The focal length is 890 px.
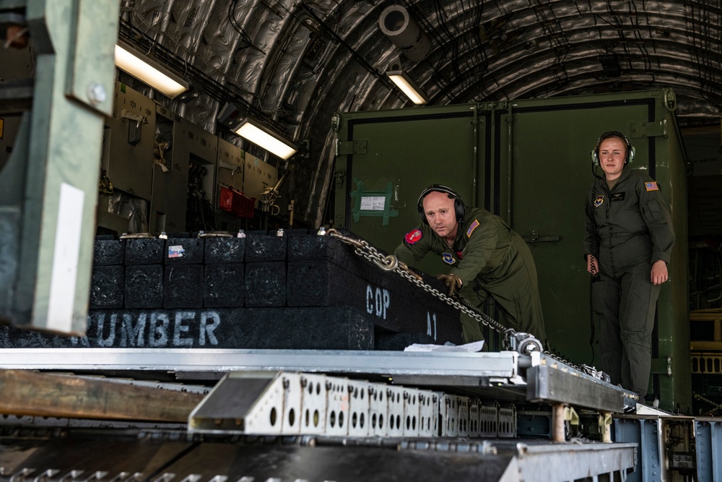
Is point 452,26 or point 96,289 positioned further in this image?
point 452,26

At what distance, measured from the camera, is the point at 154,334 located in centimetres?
335

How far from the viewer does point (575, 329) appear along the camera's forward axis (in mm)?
7363

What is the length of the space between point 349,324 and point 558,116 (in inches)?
203

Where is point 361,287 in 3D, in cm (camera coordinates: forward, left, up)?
(342, 0, -18)

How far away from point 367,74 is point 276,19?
1.87 metres

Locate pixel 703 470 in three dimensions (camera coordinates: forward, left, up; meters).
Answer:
(4.70, -1.81, -1.21)

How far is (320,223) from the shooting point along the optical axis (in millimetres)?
11430

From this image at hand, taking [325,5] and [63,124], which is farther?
[325,5]

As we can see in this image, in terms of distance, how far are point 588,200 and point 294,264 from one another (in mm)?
4109

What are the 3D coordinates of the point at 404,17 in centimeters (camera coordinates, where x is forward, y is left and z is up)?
(1029, -51, 258)

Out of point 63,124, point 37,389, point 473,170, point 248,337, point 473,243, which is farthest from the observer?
point 473,170

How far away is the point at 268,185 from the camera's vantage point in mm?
10969

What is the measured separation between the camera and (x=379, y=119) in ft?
27.0

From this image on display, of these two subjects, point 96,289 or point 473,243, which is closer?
point 96,289

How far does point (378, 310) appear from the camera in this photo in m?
3.62

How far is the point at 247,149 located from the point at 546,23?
4.25m

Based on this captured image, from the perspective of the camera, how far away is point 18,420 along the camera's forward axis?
2855mm

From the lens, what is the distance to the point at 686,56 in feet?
38.2

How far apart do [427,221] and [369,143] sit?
2.46 meters

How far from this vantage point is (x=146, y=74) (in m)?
8.09

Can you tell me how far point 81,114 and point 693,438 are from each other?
406 cm

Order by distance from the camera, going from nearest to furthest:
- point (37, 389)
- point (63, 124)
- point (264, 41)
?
point (63, 124), point (37, 389), point (264, 41)
